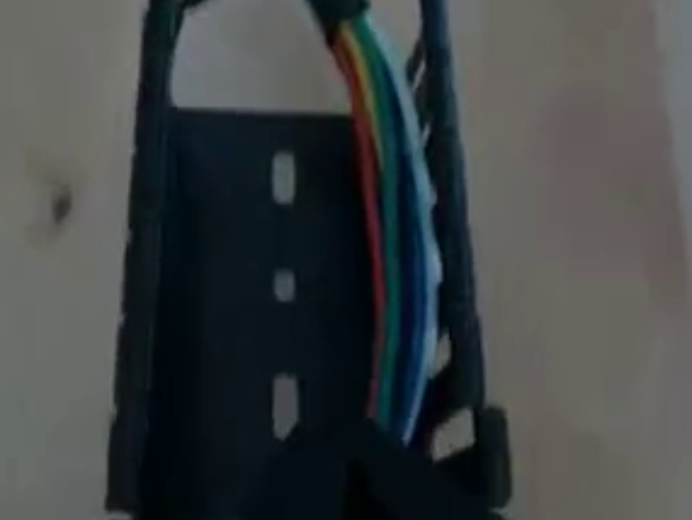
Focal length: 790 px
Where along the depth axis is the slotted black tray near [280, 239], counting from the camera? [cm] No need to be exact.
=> 14
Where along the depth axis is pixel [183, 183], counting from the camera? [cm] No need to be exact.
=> 15
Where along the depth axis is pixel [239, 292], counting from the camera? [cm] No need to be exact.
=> 14
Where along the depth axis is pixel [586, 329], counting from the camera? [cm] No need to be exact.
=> 18
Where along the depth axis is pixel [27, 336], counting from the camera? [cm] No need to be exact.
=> 15
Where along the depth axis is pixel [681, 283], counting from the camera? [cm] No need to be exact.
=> 19
